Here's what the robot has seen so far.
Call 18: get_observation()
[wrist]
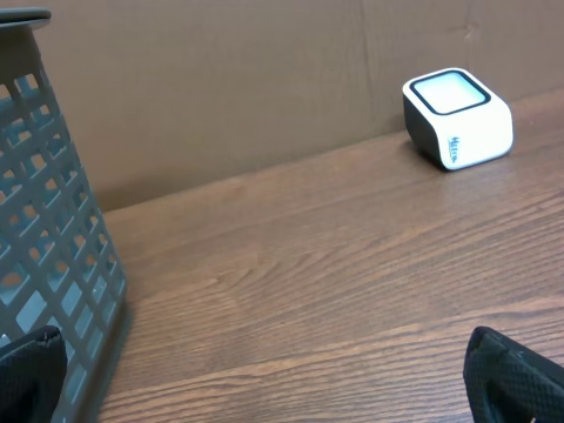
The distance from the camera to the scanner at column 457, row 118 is 456 millimetres.
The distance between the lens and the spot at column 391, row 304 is 322 millimetres.
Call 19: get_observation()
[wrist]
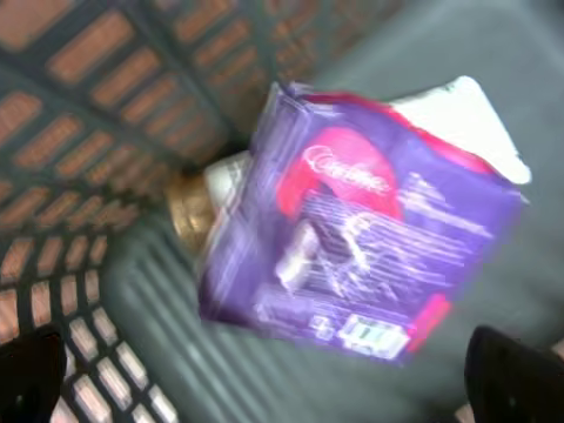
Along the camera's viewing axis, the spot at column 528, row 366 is 71 millimetres out.
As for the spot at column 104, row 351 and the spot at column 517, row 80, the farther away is the spot at column 517, row 80.
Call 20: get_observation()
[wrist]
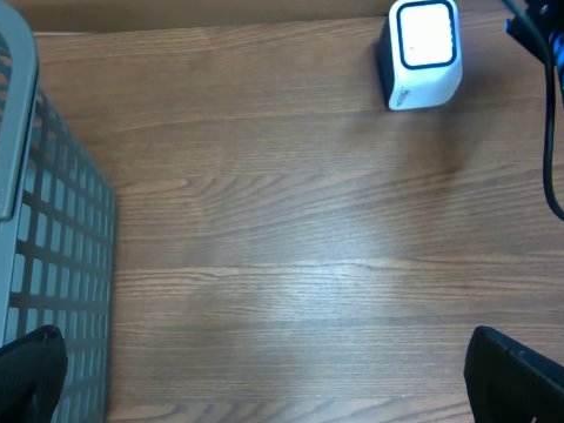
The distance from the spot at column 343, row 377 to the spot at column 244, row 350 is 122 millimetres.
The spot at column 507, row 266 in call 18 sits 327 millimetres from the camera.
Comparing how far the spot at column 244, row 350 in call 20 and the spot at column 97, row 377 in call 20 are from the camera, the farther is the spot at column 244, row 350 in call 20.
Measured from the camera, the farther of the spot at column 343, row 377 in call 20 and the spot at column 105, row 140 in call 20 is the spot at column 105, row 140 in call 20.
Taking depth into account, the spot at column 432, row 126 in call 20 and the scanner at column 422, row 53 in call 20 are 101 millimetres apart.
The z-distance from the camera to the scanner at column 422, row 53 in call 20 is 497 millimetres.
